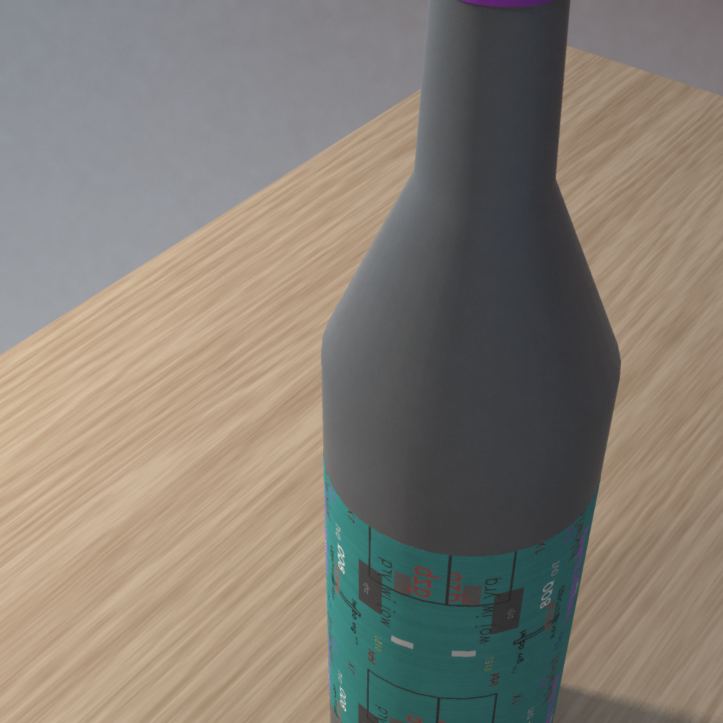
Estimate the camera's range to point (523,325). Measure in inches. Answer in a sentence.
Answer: Along the camera's viewing axis, point (523,325) is 10.4 inches out.
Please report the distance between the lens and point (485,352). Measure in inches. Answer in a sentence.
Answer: The distance between the lens and point (485,352) is 10.4 inches.
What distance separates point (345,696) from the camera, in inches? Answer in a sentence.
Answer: Along the camera's viewing axis, point (345,696) is 14.4 inches out.
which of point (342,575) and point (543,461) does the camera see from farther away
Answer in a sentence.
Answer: Of the pair point (342,575) and point (543,461), the one farther out is point (342,575).
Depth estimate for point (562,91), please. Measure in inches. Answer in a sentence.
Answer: The distance from the camera to point (562,91) is 9.8 inches.
